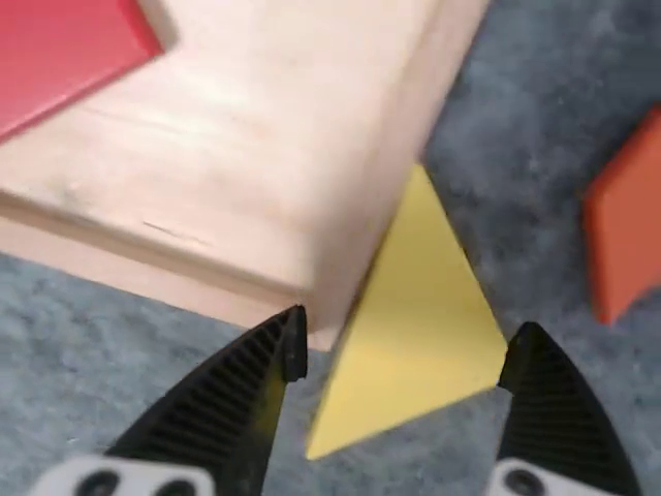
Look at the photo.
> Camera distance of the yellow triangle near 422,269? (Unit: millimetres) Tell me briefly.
Maybe 125 mm.
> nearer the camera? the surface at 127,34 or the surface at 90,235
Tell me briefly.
The surface at 127,34 is closest.
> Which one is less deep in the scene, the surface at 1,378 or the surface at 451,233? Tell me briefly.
Looks like the surface at 451,233.
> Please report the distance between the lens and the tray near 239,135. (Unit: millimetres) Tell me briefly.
Maybe 114 mm.
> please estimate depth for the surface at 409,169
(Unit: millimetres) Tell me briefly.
117 mm, roughly.
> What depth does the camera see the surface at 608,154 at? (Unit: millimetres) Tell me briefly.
Its depth is about 118 mm.
